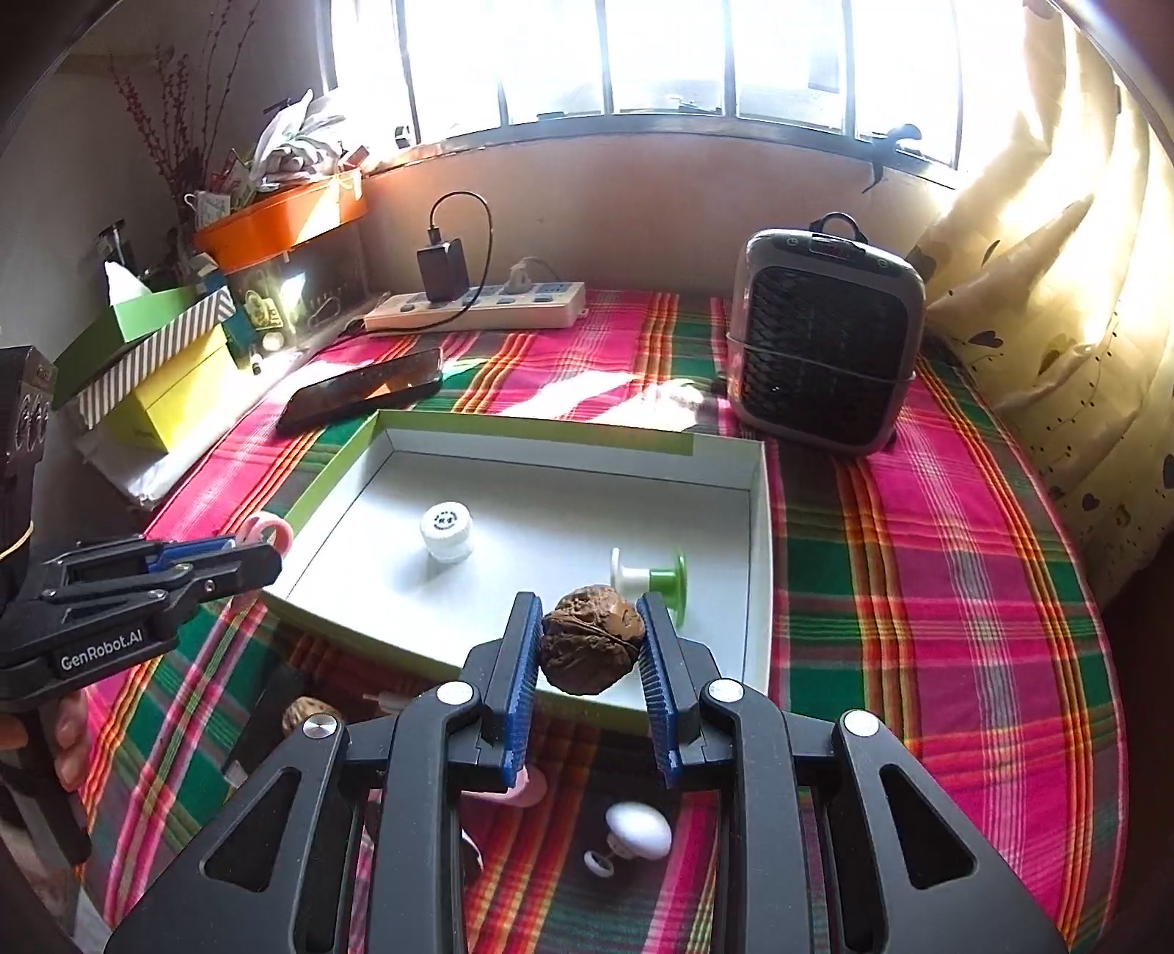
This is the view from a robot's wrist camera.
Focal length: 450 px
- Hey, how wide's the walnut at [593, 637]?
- I'd put it at 2.8 centimeters.
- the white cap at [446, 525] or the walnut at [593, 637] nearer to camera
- I'd say the walnut.
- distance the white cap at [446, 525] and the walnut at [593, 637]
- About 13.8 centimeters.
